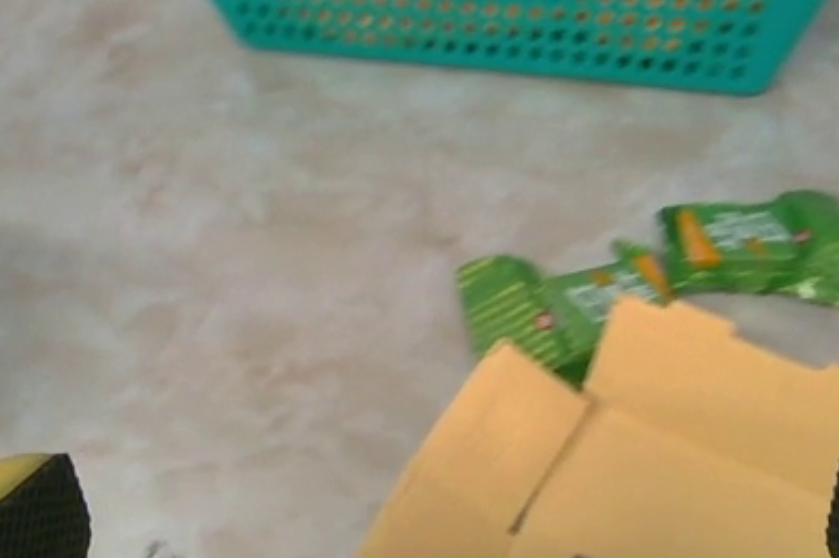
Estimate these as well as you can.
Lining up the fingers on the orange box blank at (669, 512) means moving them 62 mm to the right and 119 mm down.
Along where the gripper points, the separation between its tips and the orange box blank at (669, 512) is 106 mm.
